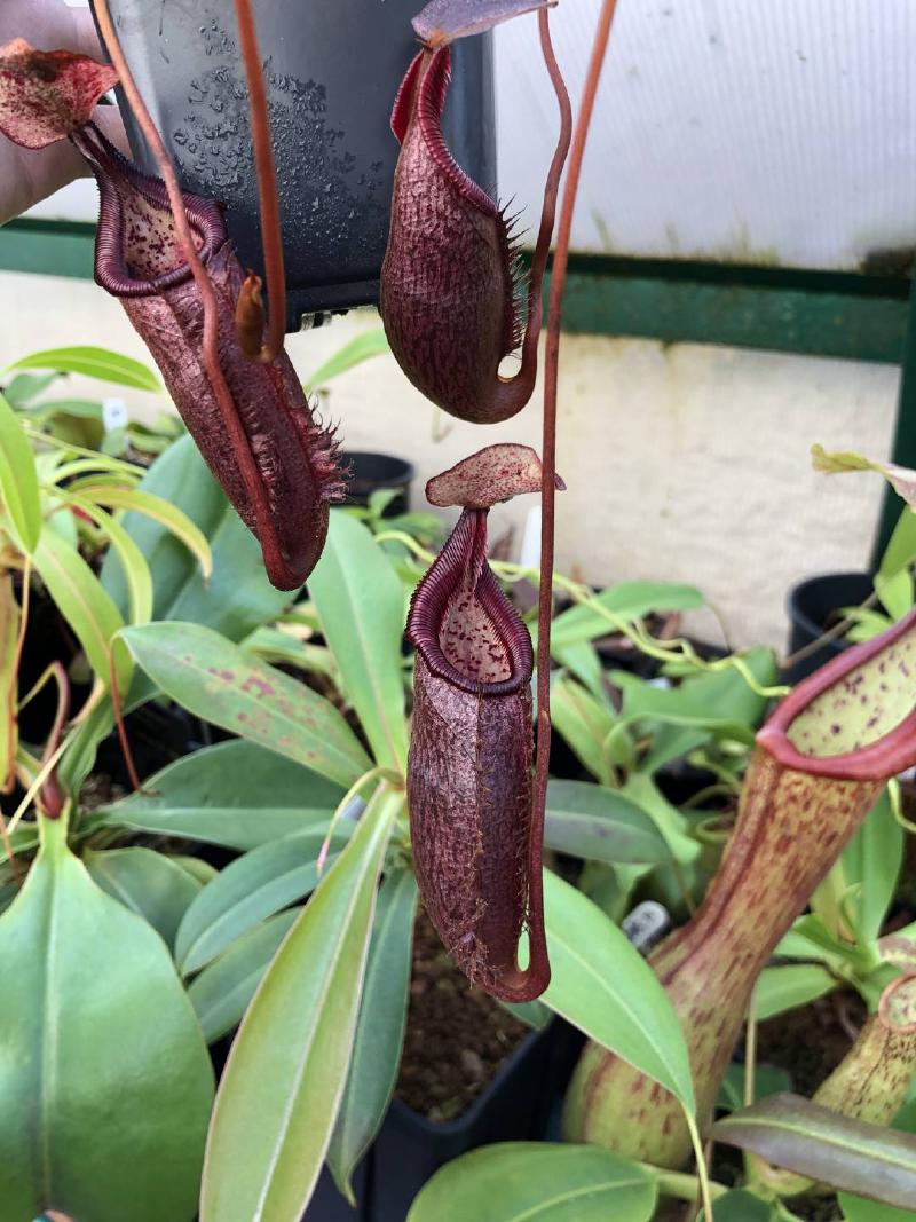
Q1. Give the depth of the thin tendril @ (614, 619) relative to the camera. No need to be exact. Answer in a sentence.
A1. It's 58 centimetres away.

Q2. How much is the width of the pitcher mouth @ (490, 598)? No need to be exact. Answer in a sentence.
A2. That'd be about 3 centimetres.

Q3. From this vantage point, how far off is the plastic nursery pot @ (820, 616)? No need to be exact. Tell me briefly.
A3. About 77 centimetres from the camera.

